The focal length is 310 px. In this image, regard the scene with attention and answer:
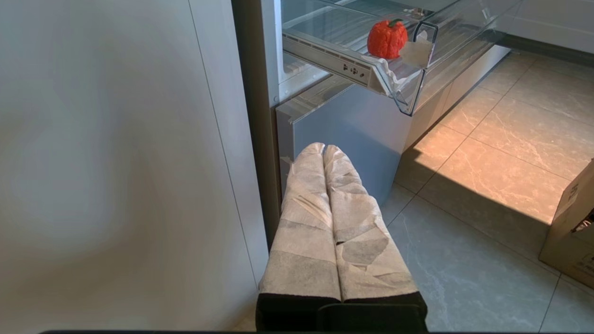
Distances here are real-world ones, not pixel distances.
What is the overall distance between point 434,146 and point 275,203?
1244 mm

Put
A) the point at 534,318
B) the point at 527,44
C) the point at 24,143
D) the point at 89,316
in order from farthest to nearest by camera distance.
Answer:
the point at 534,318 → the point at 527,44 → the point at 89,316 → the point at 24,143

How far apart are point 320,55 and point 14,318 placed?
2.016ft

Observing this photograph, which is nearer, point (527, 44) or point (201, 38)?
point (201, 38)

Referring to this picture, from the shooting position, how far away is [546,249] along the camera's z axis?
1.224 m

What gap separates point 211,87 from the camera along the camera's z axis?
19.20 inches

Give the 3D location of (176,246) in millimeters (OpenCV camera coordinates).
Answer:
(-244, 159, 621)

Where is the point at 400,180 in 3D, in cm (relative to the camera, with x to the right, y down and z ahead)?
(50.8, 6.3, 155.2)

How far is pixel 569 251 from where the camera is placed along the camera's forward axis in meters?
1.134

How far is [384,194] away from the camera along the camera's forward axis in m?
1.339

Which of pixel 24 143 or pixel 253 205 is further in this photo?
pixel 253 205

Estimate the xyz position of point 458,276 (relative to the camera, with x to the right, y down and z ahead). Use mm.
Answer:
(624, 423, 1206)

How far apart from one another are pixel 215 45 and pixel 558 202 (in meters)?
1.719

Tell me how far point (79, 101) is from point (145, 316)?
511 millimetres

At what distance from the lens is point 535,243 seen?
1308mm

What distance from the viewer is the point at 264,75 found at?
549 millimetres

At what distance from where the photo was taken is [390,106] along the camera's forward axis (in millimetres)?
888

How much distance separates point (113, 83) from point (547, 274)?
155.2cm

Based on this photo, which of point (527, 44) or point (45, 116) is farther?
point (527, 44)

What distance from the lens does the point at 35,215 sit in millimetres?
388

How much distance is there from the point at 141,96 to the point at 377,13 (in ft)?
2.091

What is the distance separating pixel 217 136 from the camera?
1.800 ft

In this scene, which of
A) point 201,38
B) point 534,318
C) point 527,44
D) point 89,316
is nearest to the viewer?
point 201,38
